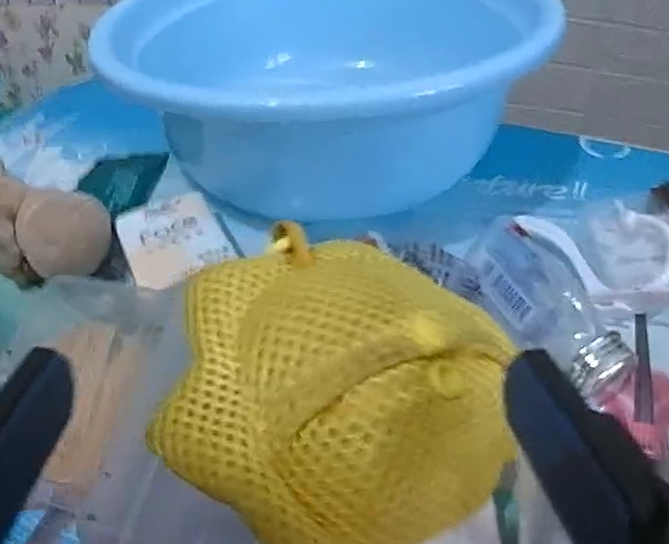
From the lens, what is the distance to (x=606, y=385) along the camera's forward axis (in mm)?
185

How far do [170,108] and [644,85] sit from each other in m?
0.754

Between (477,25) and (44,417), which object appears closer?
(44,417)

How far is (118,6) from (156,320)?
199 millimetres

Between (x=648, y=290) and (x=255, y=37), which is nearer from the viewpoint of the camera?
(x=648, y=290)

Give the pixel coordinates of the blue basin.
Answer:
(328, 87)

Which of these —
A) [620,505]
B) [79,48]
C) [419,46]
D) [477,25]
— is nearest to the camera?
[620,505]

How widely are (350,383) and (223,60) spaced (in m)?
0.317

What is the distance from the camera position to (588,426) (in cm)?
8.5

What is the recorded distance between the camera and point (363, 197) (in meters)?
0.262

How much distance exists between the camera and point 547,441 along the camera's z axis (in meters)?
0.093

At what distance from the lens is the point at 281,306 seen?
13.7cm

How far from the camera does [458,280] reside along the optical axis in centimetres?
21.4

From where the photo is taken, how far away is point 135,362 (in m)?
0.214

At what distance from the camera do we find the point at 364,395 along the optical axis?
0.382ft

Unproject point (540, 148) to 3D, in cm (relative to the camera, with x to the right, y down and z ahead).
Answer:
(12.8, -7.2, 32.7)

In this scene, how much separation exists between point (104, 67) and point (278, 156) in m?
0.089

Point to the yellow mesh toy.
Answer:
(341,400)

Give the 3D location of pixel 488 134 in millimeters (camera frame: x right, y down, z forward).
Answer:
(80, -69, 279)
